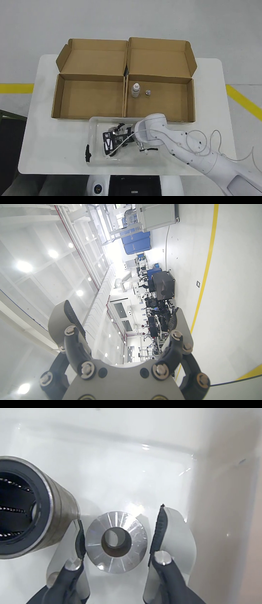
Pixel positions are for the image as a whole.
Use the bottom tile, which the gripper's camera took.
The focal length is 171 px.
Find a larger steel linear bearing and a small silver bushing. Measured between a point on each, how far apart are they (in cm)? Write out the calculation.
Larger steel linear bearing: at (8, 511), depth ≈ 11.0 cm
Small silver bushing: at (131, 539), depth ≈ 10.3 cm
Difference across the image ≈ 8.1 cm
Depth difference = 11.0 - 10.3 = 0.7 cm
Distance = sqrt(difference across the image^2 + depth difference^2) = sqrt(8.1^2 + 0.7^2) = 8.1 cm
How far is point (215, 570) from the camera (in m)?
0.113
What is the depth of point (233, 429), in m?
0.110
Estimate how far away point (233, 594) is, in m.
0.094
